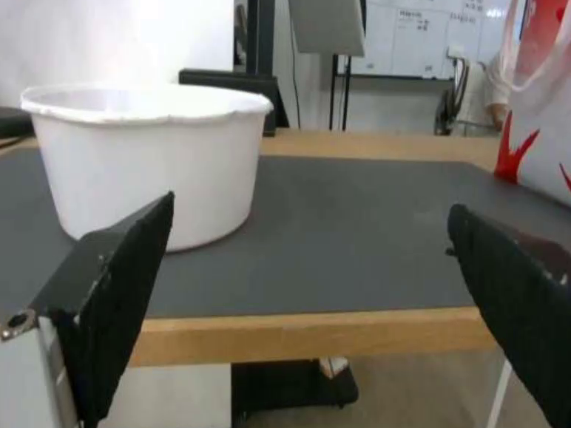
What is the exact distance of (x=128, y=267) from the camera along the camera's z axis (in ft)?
0.326

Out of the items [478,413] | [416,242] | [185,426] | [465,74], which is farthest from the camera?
[465,74]

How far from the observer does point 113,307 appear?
3.61 inches

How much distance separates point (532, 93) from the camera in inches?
19.48

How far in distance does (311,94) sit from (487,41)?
1.540m

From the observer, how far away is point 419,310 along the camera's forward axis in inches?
11.10

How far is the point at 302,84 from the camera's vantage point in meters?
3.118

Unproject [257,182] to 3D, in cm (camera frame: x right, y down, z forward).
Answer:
(-4.0, -3.3, 50.1)

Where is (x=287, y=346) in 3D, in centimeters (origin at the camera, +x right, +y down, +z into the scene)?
(0.1, 7.3, 26.6)

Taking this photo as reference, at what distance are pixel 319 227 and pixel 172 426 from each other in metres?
0.917

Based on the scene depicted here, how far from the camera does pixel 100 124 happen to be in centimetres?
25.6

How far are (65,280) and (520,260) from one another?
0.377 ft

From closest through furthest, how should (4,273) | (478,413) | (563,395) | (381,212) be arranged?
(563,395) → (4,273) → (381,212) → (478,413)

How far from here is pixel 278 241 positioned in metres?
0.356

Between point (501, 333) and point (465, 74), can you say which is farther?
point (465, 74)

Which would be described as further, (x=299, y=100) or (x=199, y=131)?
(x=299, y=100)

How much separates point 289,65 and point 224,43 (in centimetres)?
231.2

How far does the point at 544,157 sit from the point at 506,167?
0.276 feet

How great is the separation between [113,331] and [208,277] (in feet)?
0.670

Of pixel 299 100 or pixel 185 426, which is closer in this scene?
pixel 185 426

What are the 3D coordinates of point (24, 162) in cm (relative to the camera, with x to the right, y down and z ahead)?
(-37.1, -5.5, 50.3)

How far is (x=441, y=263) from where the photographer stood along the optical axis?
33.8 cm

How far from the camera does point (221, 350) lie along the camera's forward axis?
0.259m
